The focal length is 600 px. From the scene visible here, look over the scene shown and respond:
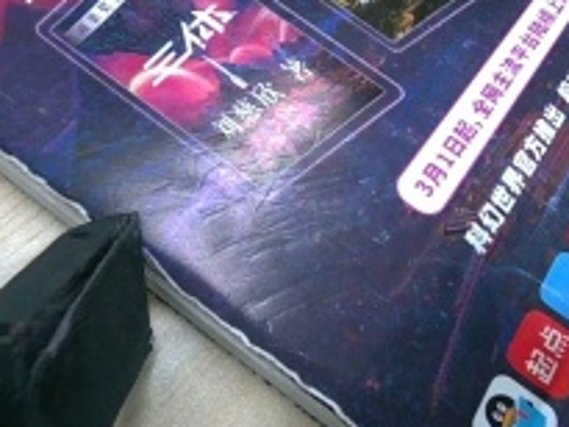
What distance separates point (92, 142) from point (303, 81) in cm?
3.8

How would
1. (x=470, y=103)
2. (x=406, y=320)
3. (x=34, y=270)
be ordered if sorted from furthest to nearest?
(x=470, y=103) > (x=406, y=320) > (x=34, y=270)

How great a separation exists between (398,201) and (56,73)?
2.48 inches

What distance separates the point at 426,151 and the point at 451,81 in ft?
0.069

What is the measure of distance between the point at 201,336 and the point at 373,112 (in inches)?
1.98

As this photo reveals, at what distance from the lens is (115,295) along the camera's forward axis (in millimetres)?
79

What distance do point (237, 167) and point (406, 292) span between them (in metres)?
0.034

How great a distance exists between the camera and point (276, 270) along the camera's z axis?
0.095 meters

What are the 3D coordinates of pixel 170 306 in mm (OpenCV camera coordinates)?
(-19, 16, 106)

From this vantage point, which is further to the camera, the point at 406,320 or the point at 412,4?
the point at 412,4

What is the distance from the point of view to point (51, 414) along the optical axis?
0.063 m

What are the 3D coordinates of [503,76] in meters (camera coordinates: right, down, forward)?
(0.048, -0.030, 0.128)

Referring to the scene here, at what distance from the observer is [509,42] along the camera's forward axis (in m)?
0.133

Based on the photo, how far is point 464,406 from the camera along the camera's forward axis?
100 millimetres

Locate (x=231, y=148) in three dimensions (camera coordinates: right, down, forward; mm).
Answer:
(-9, -11, 102)

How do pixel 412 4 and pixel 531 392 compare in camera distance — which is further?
pixel 412 4

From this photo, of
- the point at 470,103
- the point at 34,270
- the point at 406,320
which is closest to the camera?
the point at 34,270

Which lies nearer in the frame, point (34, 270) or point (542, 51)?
point (34, 270)

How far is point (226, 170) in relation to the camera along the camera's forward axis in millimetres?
100

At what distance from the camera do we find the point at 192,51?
109mm

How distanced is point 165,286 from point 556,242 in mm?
69

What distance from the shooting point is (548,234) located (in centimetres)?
10.6

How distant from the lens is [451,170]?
0.107 meters
